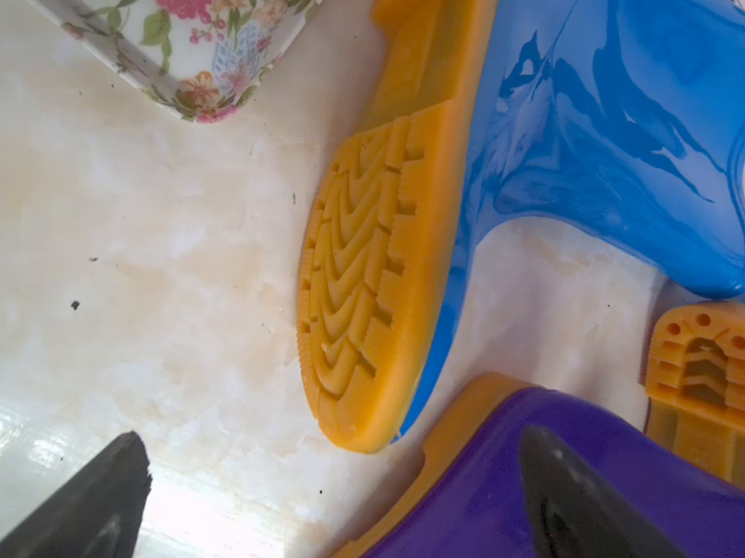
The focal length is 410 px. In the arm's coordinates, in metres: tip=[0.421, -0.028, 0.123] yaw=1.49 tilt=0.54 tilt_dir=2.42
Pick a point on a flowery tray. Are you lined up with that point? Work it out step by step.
Flowery tray: at (179, 38)
Where the gripper would land: (250, 333)
Error right in the image ≈ -0.030 m
Error up in the image ≈ 0.122 m
Image right, in the arm's axes = (cos(yaw), sin(yaw)) = (cos(1.49), sin(1.49)) = (0.081, 0.997)
Image up, in the arm's axes = (-sin(yaw), cos(yaw)) = (-0.997, 0.081)
Move = error right × image right + error up × image up = -0.030 × (0.081, 0.997) + 0.122 × (-0.997, 0.081) = (-0.124, -0.020) m
Goal = tip + move = (0.421, -0.028) + (-0.124, -0.020) = (0.297, -0.048) m
Distance to move = √((-0.124)² + (-0.020)²) = 0.126 m
Lined up (within 0.02 m)? 0.126 ≥ 0.02, so no
